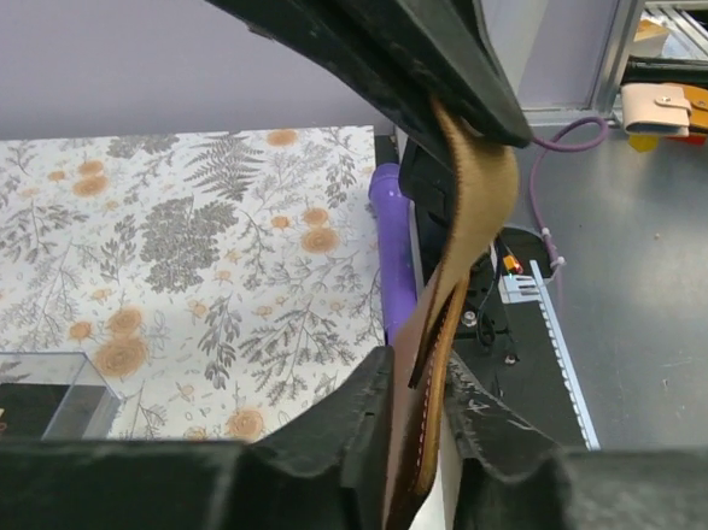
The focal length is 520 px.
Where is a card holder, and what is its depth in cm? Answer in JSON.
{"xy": [656, 107], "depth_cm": 66.3}
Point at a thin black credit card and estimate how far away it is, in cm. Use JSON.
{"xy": [21, 408], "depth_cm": 39.4}
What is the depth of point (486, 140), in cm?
11.1
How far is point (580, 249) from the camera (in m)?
0.552
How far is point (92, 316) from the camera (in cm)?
48.7
